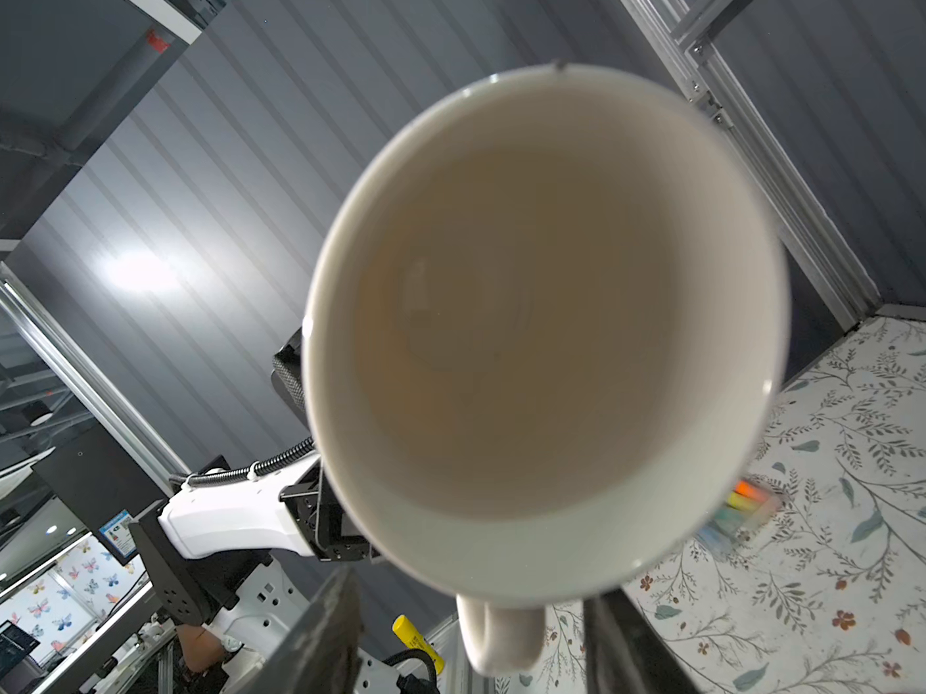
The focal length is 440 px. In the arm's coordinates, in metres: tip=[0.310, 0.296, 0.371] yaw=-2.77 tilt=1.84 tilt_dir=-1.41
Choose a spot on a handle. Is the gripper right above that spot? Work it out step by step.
Handle: pixel (501, 637)
Spot straight below the gripper: (483, 609)
Error right in the picture ≈ 0.003 m
Error up in the picture ≈ -0.006 m
Picture right, in the arm's axes = (cos(yaw), sin(yaw)) = (cos(-2.77), sin(-2.77)) = (-0.932, -0.363)
Picture up, in the arm's axes = (-sin(yaw), cos(yaw)) = (0.363, -0.932)
Move = error right × picture right + error up × picture up = 0.003 × (-0.932, -0.363) + (-0.006) × (0.363, -0.932) = (-0.005, 0.005) m
Target = tip + move = (0.310, 0.296) + (-0.005, 0.005) = (0.305, 0.301) m
Distance to move = √((-0.005)² + 0.005²) = 0.007 m
Lined up (within 0.02 m)? 0.007 < 0.02, so yes
